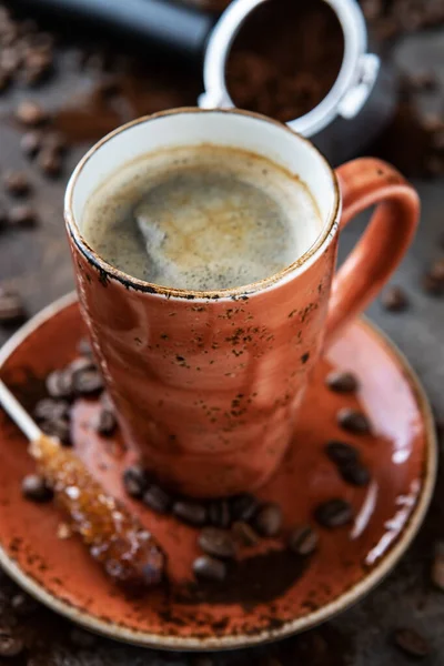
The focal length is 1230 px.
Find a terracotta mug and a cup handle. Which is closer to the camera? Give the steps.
Terracotta mug: at (235, 335), depth: about 34.3 cm
Cup handle: at (375, 238), depth: about 40.8 cm
Compare the depths: 34.3 < 40.8
Closer: terracotta mug
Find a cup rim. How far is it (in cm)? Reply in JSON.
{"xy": [194, 293], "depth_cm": 33.1}
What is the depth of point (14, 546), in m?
0.391
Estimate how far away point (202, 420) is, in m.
0.376
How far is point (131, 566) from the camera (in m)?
0.385
